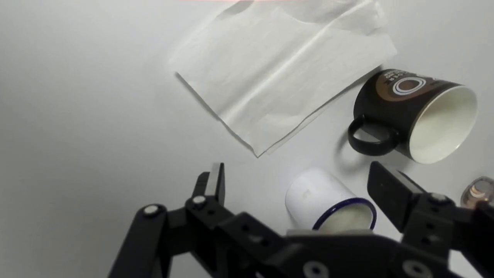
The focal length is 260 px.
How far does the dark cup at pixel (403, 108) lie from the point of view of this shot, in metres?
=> ~0.279 metres
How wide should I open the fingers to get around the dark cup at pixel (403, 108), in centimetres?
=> ~8.9 centimetres
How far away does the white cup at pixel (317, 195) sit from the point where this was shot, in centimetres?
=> ~32.8 centimetres
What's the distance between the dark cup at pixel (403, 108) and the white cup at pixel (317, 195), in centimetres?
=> ~13.8 centimetres
